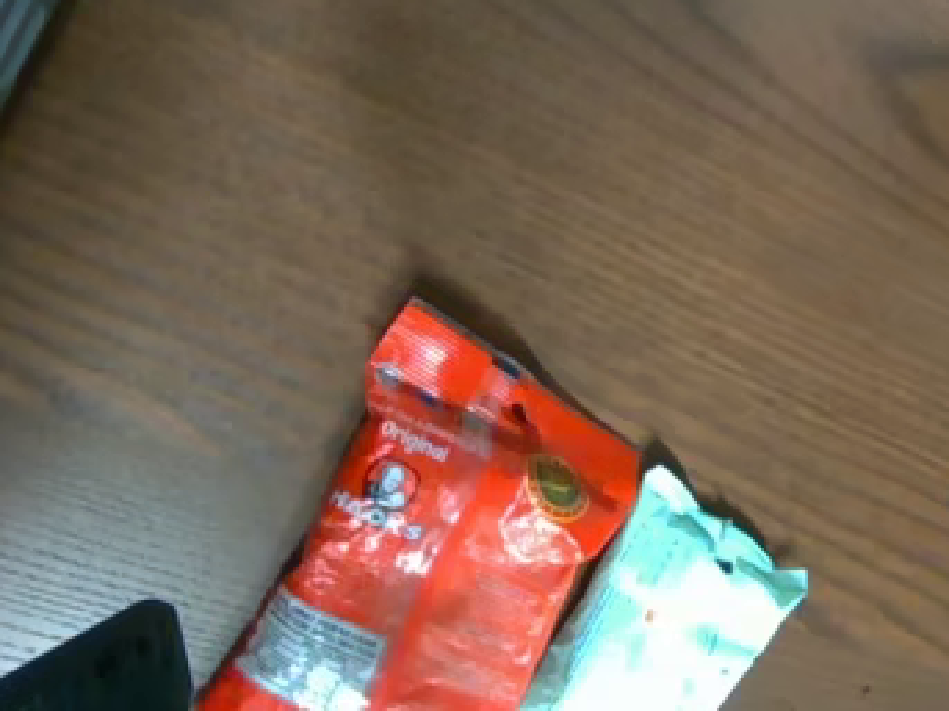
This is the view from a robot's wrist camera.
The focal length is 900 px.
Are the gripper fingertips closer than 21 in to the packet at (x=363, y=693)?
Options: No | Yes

Yes

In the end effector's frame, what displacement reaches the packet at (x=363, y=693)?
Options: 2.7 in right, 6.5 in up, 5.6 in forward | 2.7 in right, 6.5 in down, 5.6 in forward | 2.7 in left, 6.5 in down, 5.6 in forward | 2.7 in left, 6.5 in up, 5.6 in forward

2.7 in left, 6.5 in down, 5.6 in forward

